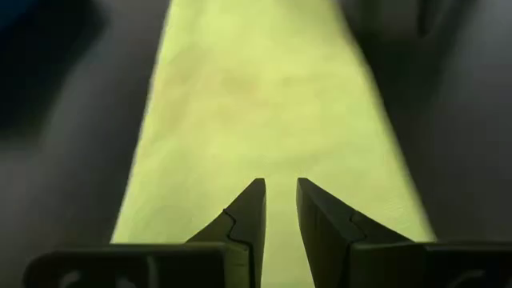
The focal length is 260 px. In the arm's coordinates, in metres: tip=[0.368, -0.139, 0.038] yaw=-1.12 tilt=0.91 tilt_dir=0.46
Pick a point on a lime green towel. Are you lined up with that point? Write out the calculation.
Lime green towel: pixel (264, 110)
Going straight down, the gripper lands at: (278, 212)
Gap right in the picture ≈ -0.007 m
Gap up in the picture ≈ 0.069 m
Picture right, in the arm's axes = (cos(yaw), sin(yaw)) = (cos(-1.12), sin(-1.12)) = (0.436, -0.900)
Picture up, in the arm's axes = (-sin(yaw), cos(yaw)) = (0.900, 0.436)
Move = gap right × picture right + gap up × picture up = -0.007 × (0.436, -0.900) + 0.069 × (0.900, 0.436) = (0.059, 0.036) m
Goal = tip + move = (0.368, -0.139) + (0.059, 0.036) = (0.427, -0.103) m
Distance to move = √(0.059² + 0.036²) = 0.069 m
Lined up (within 0.02 m)? 0.069 ≥ 0.02, so no
